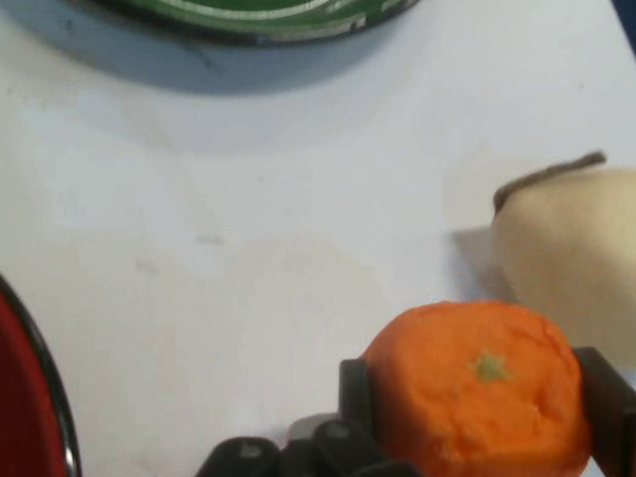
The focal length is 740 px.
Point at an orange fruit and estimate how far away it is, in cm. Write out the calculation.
Pixel: (481, 396)
Edges: (358, 406), (583, 406)
Apparent size = 583 - 358 = 225 px
Physical size ≈ 4.9 cm
Depth = focal length · physical size / apparent size = 740 · 4.9 / 225 = 16.1 cm
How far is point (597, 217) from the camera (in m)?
0.255
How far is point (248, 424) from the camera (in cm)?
25.7
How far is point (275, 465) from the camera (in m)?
0.131
